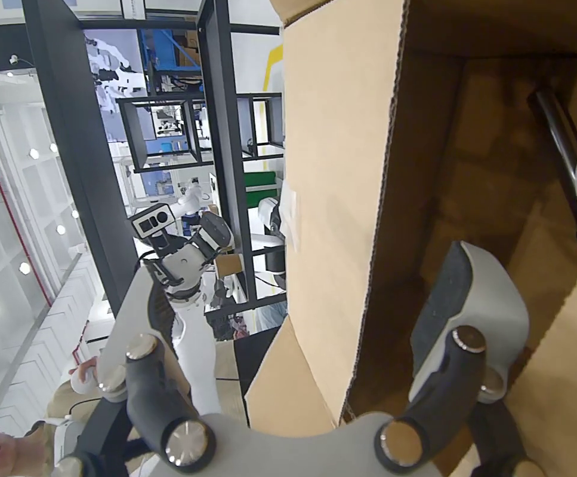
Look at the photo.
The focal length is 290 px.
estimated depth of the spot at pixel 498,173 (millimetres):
207
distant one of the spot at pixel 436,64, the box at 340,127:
spot at pixel 436,64
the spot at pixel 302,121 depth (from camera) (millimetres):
159
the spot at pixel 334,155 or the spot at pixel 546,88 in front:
spot at pixel 334,155
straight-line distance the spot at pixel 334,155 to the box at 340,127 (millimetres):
14
